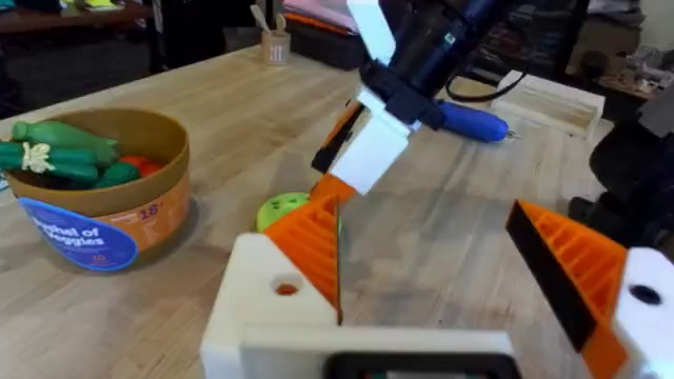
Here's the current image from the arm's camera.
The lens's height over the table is 282 mm.
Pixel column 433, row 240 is 0 mm above the table.
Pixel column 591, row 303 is 214 mm above the table.
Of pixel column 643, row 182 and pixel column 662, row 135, pixel column 643, row 182 is lower.
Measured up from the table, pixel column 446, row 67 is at 200 mm.
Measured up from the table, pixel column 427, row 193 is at 0 mm.
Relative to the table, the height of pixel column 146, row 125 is 84 mm.
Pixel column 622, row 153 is 130 mm above the table.
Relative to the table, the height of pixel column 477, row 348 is 225 mm.
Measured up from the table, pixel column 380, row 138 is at 148 mm.
